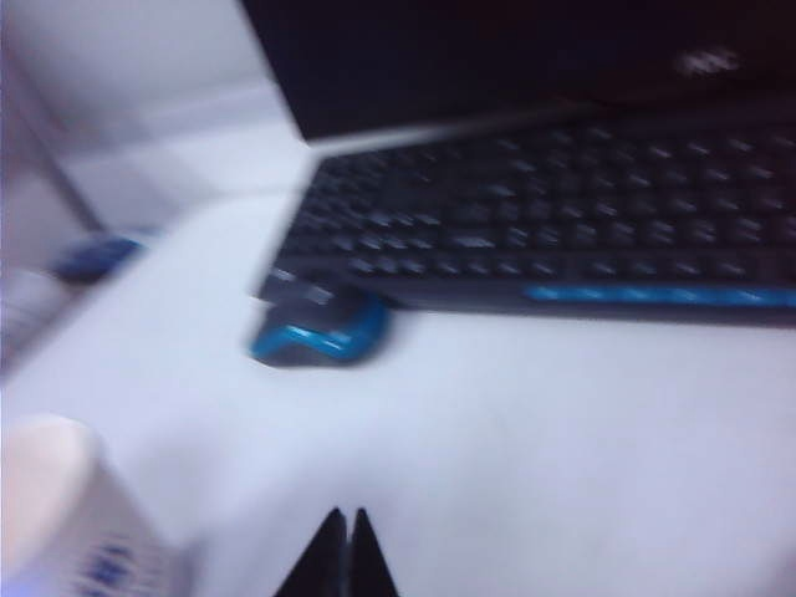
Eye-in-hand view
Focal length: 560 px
Q: How broad is the dark mouse? Round it.
A: 0.05 m wide.
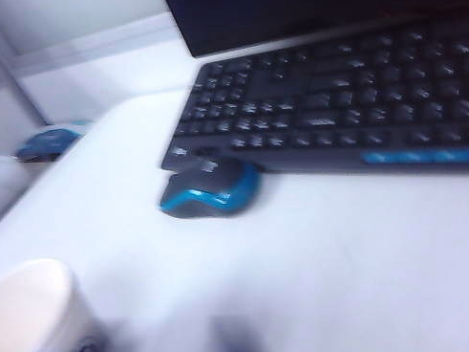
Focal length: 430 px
Q: How broad is the blue mouse? Round it.
A: 0.05 m wide.
